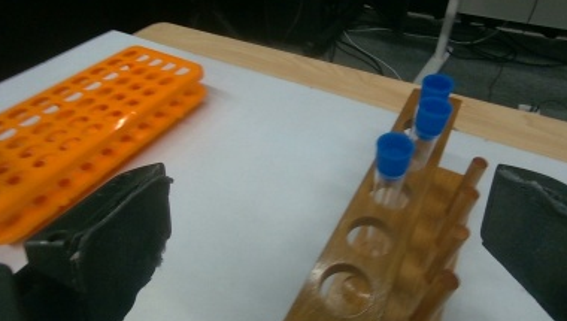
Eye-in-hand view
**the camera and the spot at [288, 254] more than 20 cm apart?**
yes

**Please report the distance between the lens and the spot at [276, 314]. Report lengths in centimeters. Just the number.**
21.7

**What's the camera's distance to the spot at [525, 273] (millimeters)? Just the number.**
73

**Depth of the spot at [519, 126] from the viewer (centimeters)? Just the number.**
35.6

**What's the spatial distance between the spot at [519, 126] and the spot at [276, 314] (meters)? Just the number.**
0.335

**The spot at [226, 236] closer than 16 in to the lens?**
yes

